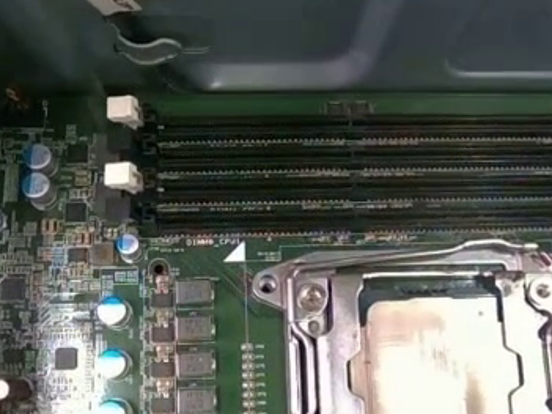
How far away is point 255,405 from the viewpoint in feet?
0.580

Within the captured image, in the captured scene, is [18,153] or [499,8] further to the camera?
[18,153]

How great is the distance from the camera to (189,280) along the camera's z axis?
0.591 feet

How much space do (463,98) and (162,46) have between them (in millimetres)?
97

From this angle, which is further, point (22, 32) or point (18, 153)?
point (18, 153)

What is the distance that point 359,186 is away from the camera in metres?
0.196

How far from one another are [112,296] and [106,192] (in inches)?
1.37

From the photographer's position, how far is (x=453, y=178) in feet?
0.650

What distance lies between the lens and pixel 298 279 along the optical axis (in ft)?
0.608

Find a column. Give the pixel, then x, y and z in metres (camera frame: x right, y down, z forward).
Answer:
[112, 361], at (-0.046, 0.043, 0.170)

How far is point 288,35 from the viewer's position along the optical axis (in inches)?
7.38

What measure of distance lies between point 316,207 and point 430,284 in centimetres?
4.2

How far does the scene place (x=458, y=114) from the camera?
0.672 ft

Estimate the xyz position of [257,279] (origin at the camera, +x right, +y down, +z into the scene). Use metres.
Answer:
(-0.006, 0.022, 0.187)

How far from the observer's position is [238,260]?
190 millimetres

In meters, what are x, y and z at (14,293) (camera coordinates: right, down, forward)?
(-0.078, 0.026, 0.183)

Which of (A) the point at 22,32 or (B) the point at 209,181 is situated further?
(B) the point at 209,181

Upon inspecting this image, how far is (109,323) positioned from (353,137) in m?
0.094
